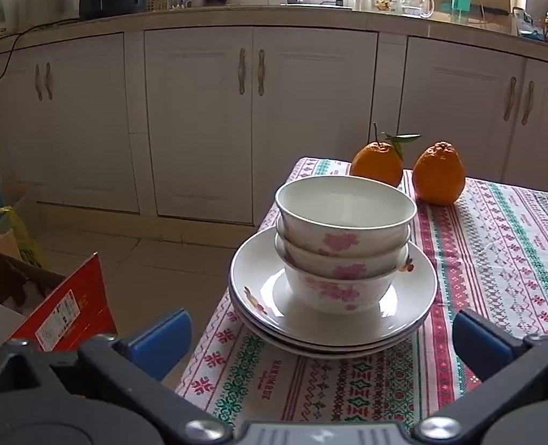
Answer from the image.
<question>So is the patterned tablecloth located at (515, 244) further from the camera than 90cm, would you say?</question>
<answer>No.</answer>
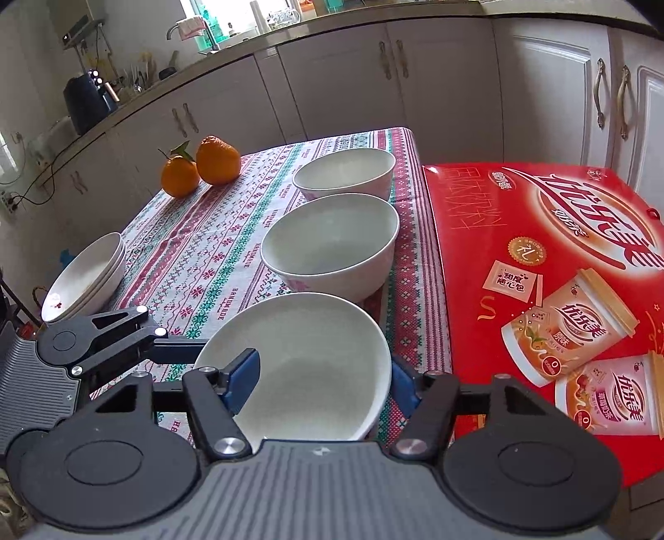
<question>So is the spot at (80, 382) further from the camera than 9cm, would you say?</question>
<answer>Yes.</answer>
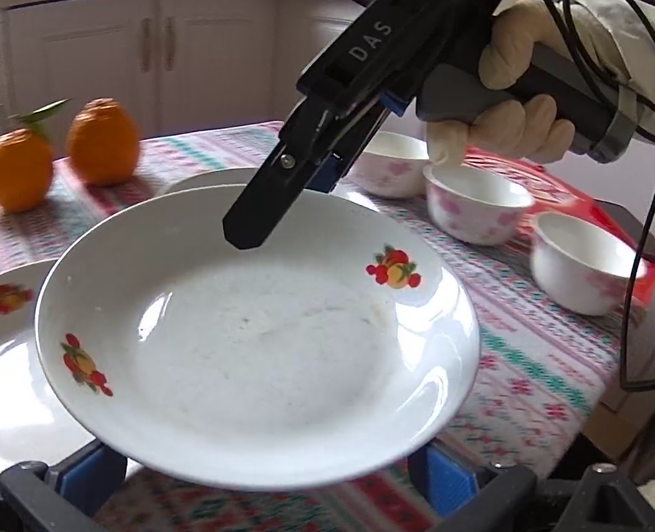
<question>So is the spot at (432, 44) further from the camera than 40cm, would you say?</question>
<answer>No.</answer>
